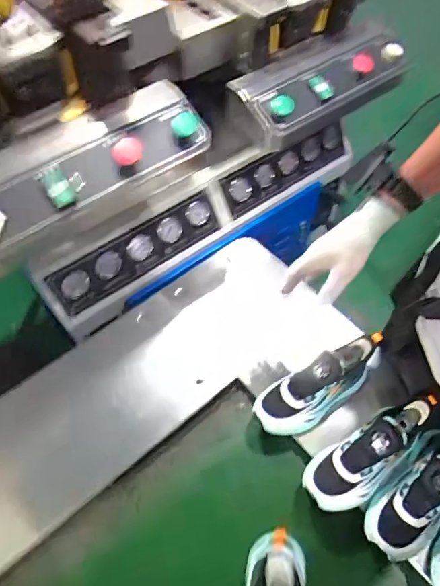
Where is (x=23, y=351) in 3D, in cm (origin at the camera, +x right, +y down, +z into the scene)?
(-67.6, 20.0, 144.8)

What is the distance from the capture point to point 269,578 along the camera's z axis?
1.575ft

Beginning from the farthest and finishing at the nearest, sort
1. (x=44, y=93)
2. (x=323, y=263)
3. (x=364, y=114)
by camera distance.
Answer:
(x=364, y=114)
(x=44, y=93)
(x=323, y=263)

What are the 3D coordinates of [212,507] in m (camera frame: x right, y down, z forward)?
(-0.011, 0.346, 0.680)

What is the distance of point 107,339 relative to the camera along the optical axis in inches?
31.84

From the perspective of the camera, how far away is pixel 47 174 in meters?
0.63

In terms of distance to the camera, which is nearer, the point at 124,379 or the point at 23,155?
the point at 23,155

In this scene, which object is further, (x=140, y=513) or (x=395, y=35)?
(x=395, y=35)

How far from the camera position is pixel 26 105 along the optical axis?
0.72 metres

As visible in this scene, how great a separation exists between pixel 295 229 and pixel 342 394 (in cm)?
67.7

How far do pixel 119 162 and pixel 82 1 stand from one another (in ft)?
0.83

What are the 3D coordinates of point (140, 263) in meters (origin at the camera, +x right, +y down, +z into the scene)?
(-0.183, -0.068, 0.974)

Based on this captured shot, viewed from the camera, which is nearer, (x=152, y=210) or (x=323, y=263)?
(x=323, y=263)

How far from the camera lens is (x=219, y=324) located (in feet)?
2.77

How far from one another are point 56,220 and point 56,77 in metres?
0.26

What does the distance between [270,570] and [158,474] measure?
0.847ft

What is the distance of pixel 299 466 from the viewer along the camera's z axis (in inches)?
27.32

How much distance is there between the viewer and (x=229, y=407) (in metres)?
0.74

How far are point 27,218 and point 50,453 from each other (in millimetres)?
408

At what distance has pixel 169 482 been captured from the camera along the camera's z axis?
683 millimetres

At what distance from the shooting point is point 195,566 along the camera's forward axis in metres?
0.66

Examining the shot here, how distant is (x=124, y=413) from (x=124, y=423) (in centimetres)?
1.7

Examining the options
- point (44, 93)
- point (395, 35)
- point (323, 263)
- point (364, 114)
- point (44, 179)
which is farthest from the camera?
point (364, 114)
